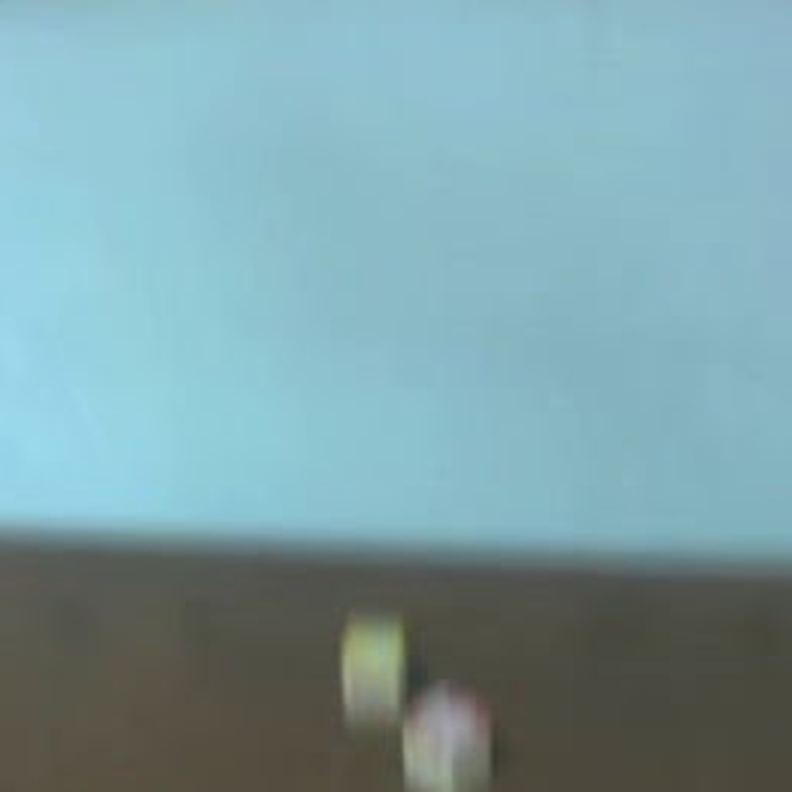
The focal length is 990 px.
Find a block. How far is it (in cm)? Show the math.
Location: (444, 732)
Endpoints: (405, 749), (490, 749)
Size in pixels = 490 - 405 = 85 px
True size ~ 3.9 cm
Distance from the camera = focal length * true size / size in pixels = 990 * 3.9 / 85 = 45.4 cm
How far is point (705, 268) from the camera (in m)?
0.582
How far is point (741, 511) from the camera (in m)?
0.628
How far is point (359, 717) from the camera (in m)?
0.510
